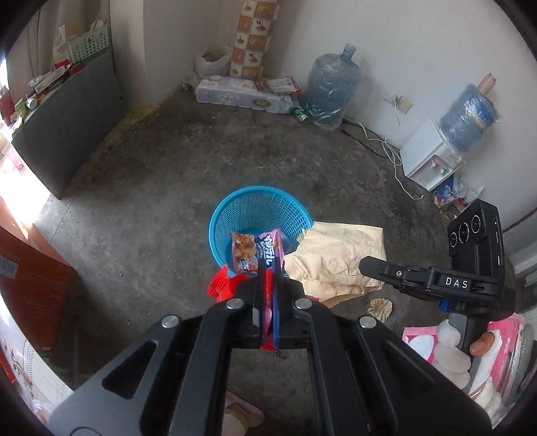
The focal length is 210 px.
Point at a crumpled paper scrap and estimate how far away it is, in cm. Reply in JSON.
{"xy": [381, 307], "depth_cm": 65.9}
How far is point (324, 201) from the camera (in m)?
0.828
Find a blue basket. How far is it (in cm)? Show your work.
Pixel: (235, 208)
Edges: (208, 240), (304, 207)
Apparent span = √((304 − 208)² + (240 − 207)²) = 102 px
Physical span ≈ 24.2 cm
Distance = focal length × physical span / apparent span = 210 × 24.2 / 102 = 49.8 cm
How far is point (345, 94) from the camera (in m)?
0.870
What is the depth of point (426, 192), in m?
1.084
